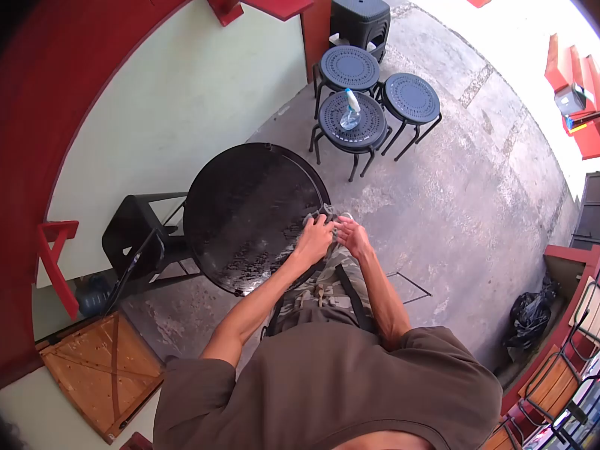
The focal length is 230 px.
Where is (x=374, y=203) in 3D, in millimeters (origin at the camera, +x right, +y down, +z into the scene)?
(451, -132, 1357)

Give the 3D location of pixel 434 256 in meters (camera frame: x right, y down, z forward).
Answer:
(0.887, 0.200, 1.326)

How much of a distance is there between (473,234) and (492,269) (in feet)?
1.115

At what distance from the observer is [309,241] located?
1.763 feet

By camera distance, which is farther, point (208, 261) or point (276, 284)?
point (208, 261)

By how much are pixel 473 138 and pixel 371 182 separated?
0.977 m

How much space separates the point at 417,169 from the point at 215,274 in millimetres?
1330

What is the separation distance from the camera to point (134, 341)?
144.2cm

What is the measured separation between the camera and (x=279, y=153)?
661 millimetres

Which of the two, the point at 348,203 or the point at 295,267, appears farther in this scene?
the point at 348,203

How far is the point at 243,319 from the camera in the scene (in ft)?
1.249

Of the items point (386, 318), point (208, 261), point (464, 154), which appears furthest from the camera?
point (464, 154)

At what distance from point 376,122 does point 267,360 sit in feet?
3.156

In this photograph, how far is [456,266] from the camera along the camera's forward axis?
1308 millimetres

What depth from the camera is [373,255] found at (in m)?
0.554

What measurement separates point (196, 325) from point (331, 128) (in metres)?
1.566

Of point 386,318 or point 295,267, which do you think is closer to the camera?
point 386,318

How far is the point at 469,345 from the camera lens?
1.229 m

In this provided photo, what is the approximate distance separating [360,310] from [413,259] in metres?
0.997

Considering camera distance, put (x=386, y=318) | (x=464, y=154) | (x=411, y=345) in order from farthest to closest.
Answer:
(x=464, y=154), (x=386, y=318), (x=411, y=345)

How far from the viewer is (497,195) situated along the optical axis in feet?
4.153

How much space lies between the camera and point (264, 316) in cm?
41.7

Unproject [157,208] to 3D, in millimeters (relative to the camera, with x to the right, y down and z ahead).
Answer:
(-846, -106, 1177)
